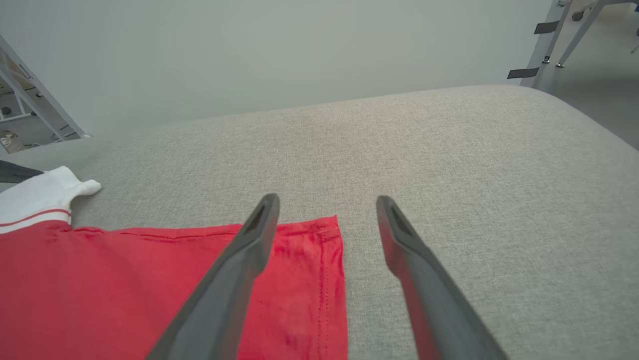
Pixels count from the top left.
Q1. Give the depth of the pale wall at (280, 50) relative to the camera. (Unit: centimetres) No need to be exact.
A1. about 51 cm

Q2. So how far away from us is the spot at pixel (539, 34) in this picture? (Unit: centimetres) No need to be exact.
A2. about 47 cm

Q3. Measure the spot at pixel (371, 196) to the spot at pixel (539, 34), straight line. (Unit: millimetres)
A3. about 562 mm

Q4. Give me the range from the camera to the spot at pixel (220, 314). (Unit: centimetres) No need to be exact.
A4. about 6 cm

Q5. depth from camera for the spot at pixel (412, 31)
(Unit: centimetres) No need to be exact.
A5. about 48 cm

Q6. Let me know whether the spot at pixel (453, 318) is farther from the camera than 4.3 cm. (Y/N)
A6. Y

